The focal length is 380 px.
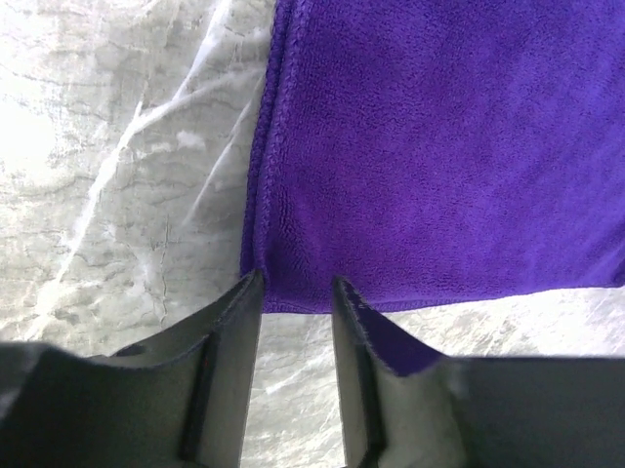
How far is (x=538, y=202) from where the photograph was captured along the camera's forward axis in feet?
0.66

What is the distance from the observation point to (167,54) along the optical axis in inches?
4.38

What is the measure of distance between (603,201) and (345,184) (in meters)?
0.18

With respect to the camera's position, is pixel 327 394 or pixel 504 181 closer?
pixel 504 181

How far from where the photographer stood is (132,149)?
120 mm

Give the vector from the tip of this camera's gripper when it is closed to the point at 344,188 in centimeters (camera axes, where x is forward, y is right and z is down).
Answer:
(0.0, 1.9, -3.6)

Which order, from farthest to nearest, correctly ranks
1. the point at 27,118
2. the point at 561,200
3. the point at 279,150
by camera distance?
the point at 561,200 → the point at 279,150 → the point at 27,118

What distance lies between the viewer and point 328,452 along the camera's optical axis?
0.26 m

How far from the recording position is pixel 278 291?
162 millimetres

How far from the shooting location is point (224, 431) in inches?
3.45

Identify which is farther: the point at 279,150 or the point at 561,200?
the point at 561,200

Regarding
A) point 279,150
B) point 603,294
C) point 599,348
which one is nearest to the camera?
point 279,150

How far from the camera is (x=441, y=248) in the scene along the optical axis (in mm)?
187

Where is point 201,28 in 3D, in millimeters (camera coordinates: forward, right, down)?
(111, -32, -61)

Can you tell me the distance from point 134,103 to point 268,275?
78mm

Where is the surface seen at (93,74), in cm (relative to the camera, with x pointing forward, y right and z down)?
(10.7, -6.1, -4.6)

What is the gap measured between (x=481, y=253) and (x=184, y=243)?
15.0cm

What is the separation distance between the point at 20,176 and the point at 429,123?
140mm

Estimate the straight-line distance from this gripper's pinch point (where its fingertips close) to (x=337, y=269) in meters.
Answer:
0.03

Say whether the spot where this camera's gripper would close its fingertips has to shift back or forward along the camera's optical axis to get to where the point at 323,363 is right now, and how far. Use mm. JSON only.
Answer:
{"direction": "forward", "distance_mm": 59}

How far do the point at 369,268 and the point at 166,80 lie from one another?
11.1 centimetres

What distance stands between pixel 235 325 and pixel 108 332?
79mm

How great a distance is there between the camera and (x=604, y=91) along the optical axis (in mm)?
180

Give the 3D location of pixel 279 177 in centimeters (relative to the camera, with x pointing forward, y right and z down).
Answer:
(13.7, -1.1, -2.1)

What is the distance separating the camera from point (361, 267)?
172 millimetres

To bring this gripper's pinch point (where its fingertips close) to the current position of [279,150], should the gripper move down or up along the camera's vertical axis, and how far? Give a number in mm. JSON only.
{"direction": "up", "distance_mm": 47}

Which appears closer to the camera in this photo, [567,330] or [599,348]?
[567,330]
